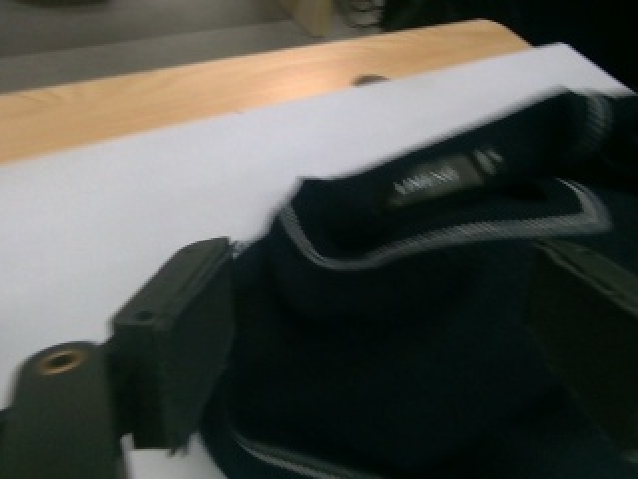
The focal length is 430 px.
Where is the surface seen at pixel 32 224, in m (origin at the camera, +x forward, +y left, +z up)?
(0.236, 0.153, 0.008)

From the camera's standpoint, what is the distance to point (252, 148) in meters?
0.30

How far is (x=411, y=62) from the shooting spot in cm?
44.2

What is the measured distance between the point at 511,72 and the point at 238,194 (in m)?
0.32

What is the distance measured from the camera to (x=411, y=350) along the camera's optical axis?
171 millimetres

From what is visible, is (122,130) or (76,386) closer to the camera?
(76,386)

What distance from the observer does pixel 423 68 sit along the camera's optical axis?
43.8 cm

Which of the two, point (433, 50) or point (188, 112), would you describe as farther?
point (433, 50)

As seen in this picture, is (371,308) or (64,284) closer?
(371,308)

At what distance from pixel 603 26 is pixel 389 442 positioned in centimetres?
109.8

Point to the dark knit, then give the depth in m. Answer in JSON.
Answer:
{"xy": [429, 330], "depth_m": 0.173}

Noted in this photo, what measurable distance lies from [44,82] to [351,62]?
116.5 cm

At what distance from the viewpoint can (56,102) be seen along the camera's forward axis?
1.064 feet

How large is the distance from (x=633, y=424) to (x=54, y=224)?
0.26m

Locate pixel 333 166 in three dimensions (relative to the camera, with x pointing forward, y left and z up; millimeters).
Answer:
(298, -11, 50)

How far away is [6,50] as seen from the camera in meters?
1.28

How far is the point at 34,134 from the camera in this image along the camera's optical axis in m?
0.30

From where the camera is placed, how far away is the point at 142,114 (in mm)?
331
